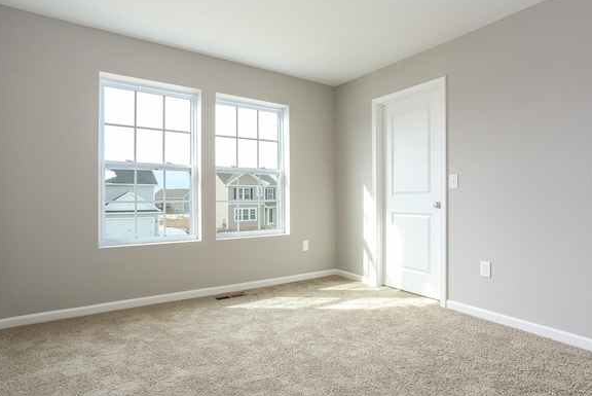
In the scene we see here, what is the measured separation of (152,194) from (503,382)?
124 inches

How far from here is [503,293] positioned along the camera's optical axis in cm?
288

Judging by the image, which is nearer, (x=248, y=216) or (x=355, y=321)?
(x=355, y=321)

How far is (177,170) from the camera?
11.8 ft

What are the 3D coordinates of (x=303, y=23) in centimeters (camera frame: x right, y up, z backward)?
(6, 148, -295)

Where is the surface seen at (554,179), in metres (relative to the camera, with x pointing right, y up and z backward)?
(1.88, 0.13, -2.58)

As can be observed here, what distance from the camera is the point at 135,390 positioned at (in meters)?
1.84

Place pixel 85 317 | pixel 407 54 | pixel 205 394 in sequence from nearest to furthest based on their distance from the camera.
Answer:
pixel 205 394 → pixel 85 317 → pixel 407 54

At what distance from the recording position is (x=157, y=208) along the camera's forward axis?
349 cm

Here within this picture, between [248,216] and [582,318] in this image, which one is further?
[248,216]

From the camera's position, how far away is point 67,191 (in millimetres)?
2922

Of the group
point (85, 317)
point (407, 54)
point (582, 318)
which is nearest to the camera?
point (582, 318)

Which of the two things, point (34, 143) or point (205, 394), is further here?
point (34, 143)

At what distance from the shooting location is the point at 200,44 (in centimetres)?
339

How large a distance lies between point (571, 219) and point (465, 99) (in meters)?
1.30

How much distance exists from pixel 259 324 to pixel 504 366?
1700 mm

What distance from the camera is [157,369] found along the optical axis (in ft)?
6.74

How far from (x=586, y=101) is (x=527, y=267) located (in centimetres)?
125

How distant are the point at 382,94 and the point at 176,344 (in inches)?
127

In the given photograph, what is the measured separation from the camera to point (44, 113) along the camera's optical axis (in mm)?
2834

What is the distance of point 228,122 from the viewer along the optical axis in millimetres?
3949

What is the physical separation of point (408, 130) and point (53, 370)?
11.8 feet

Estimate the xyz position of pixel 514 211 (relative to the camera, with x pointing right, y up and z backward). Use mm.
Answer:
(1735, -106, -2812)
